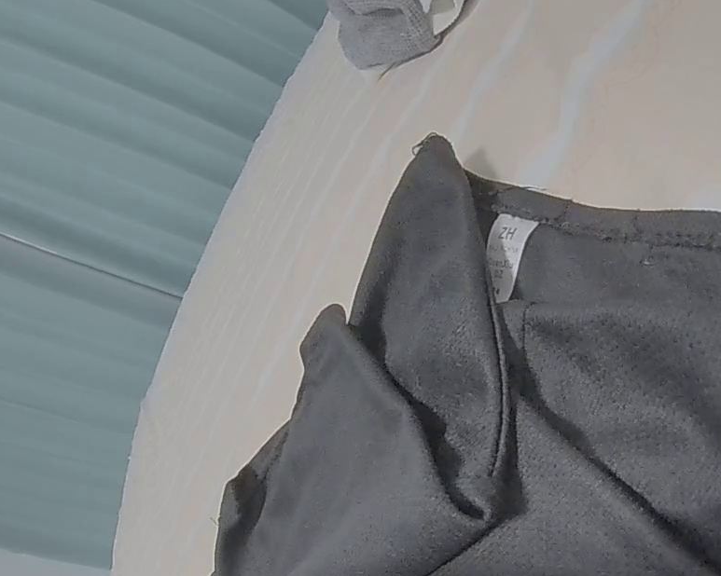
Out of point (x=577, y=150) and point (x=156, y=108), closest to the camera is point (x=577, y=150).
The camera sees point (x=512, y=558) at a depth of 0.1 m.
Of point (x=665, y=409) and point (x=85, y=261), the camera is closer to point (x=665, y=409).
Of the two, point (x=109, y=405) and point (x=130, y=18), the one nearest the camera is point (x=130, y=18).
Point (x=130, y=18) lies at a distance from point (x=512, y=558) of about 1.7 m.
